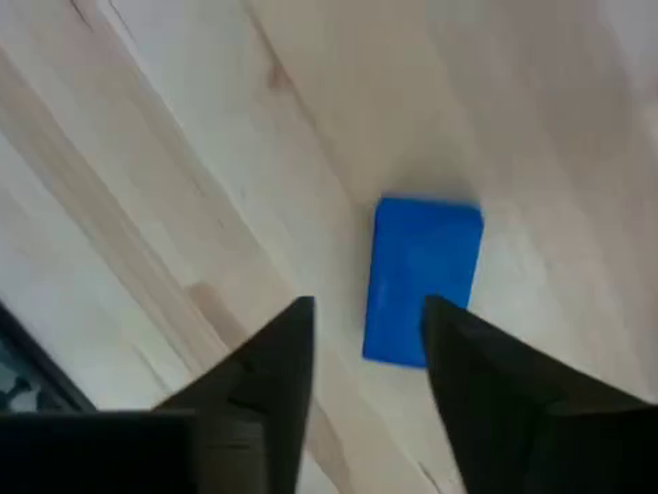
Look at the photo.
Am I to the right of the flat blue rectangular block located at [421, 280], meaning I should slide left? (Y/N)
N.
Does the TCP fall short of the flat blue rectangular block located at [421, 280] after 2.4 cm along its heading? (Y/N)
Y.
